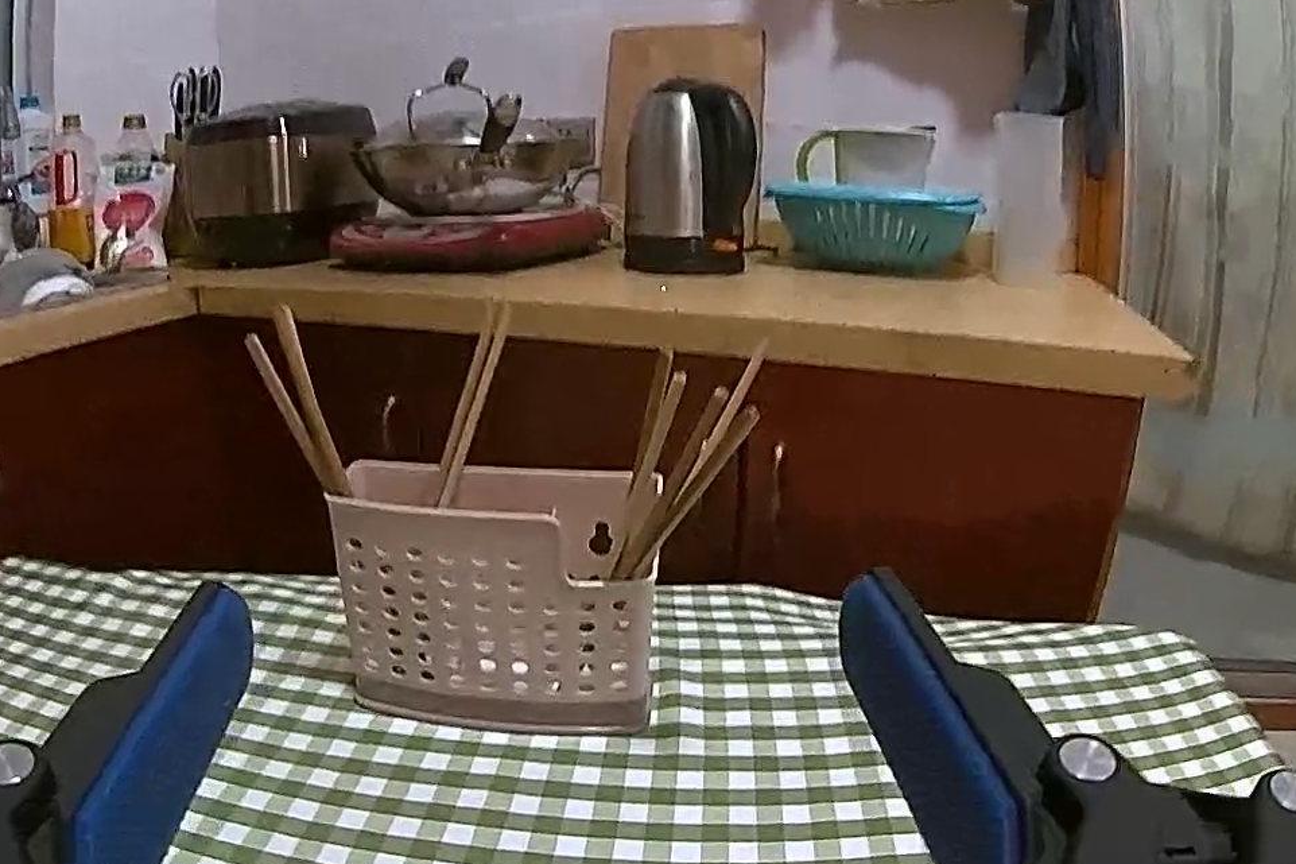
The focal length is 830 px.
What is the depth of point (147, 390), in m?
0.988
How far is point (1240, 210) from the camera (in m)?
1.081
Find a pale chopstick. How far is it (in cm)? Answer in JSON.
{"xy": [495, 345], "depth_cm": 49.3}
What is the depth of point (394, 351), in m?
0.915
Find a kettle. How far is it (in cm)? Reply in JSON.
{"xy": [697, 144], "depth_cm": 92.5}
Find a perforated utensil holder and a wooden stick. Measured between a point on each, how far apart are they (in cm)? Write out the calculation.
Perforated utensil holder: pixel (480, 613), depth ≈ 44.7 cm
Wooden stick: pixel (284, 321), depth ≈ 43.4 cm
Difference in the image plane ≈ 19.3 cm
Depth difference = 44.7 - 43.4 = 1.3 cm
Distance = √(difference in the image plane² + depth difference²) = √(19.3² + 1.3²) = 19.3 cm
